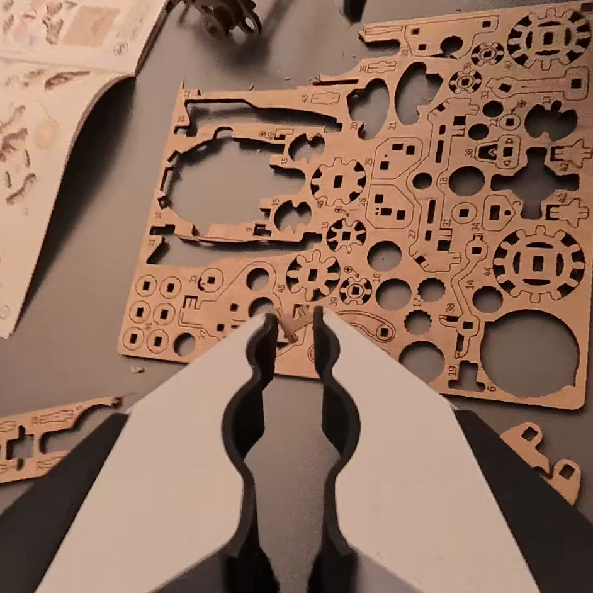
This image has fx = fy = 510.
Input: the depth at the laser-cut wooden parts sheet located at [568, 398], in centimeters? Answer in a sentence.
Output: Measured from the camera, the laser-cut wooden parts sheet located at [568, 398] is 16.2cm away.
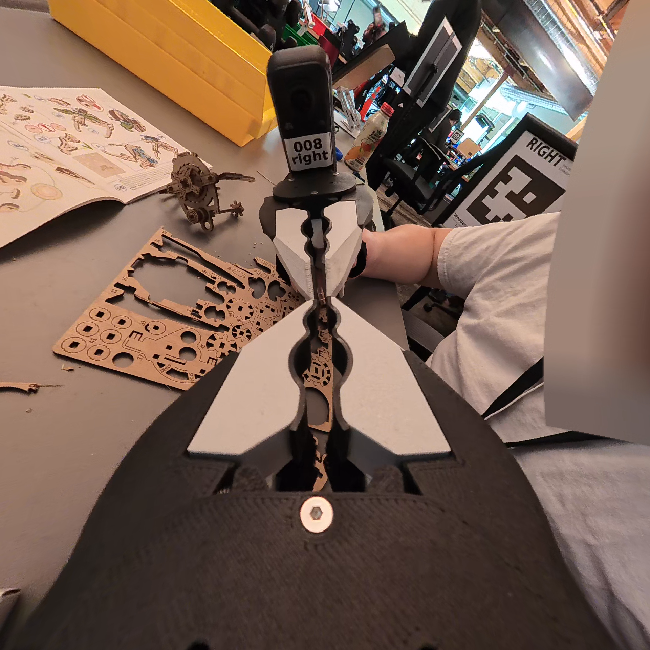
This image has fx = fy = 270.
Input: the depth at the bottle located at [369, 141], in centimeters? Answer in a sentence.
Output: Measured from the camera, the bottle located at [369, 141] is 81.7cm away.
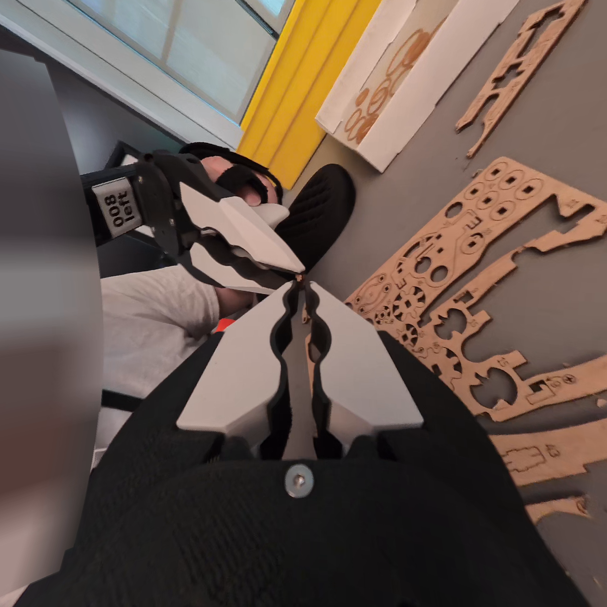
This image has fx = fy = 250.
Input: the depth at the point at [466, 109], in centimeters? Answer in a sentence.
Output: Measured from the camera, the point at [466, 109] is 17.0cm away.
